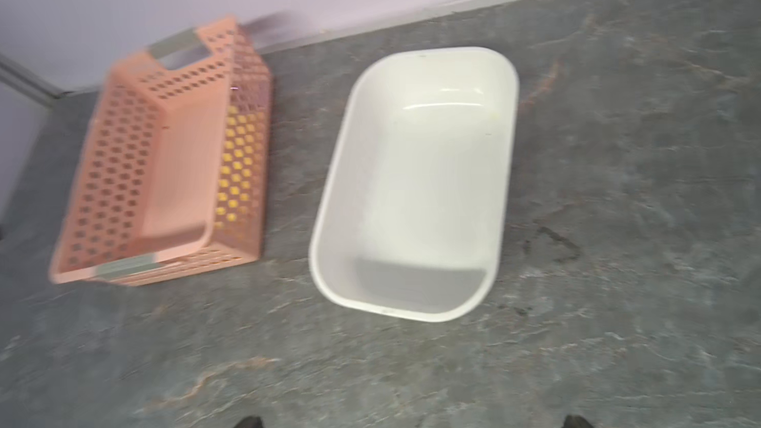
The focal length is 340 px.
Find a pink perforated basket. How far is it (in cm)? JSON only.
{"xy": [168, 190], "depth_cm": 47.2}
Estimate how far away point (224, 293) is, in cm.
40.0
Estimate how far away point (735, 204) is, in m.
0.286
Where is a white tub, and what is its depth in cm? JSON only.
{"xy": [410, 216], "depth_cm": 35.7}
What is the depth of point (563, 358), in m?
0.285
